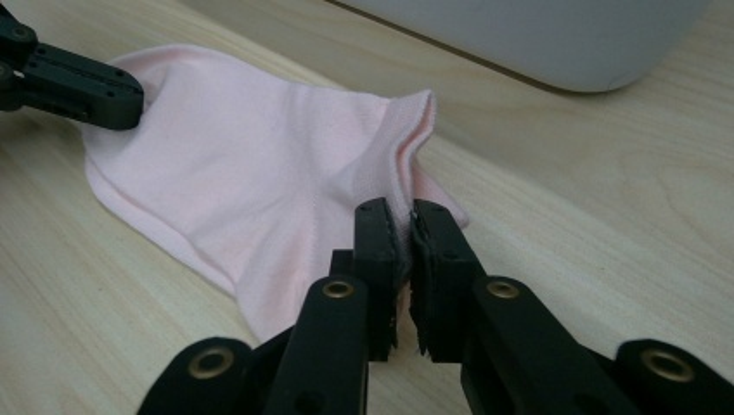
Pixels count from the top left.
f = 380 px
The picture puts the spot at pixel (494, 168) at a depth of 14.8 centimetres.
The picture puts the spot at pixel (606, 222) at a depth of 13.4 centimetres.
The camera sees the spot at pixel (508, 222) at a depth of 13.9 centimetres.
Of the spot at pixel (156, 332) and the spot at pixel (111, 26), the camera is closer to the spot at pixel (156, 332).
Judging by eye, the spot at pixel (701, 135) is 14.2 centimetres from the camera.
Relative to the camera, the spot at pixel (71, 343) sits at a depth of 14.4 centimetres.
